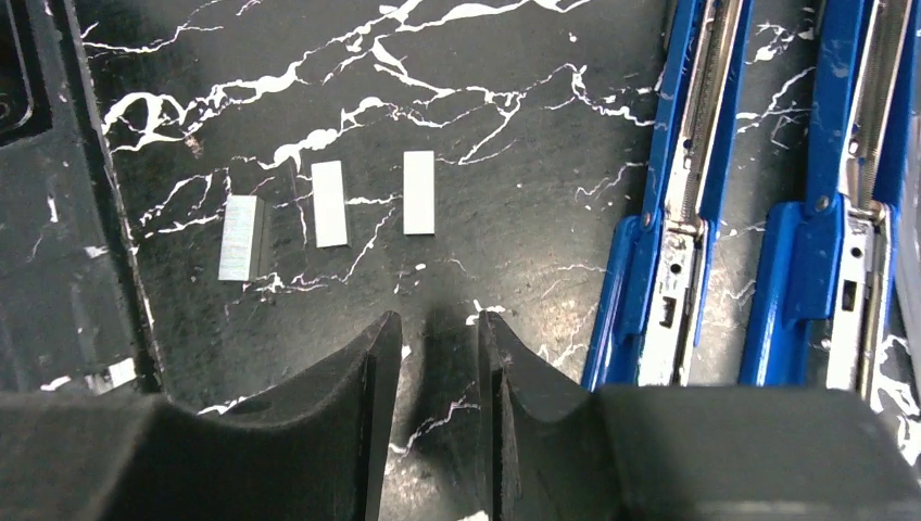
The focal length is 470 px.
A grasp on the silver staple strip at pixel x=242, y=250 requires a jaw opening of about 16 millimeters.
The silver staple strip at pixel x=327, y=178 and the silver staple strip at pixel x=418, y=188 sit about 37 millimeters from each other.
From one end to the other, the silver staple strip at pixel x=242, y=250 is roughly 35 millimeters.
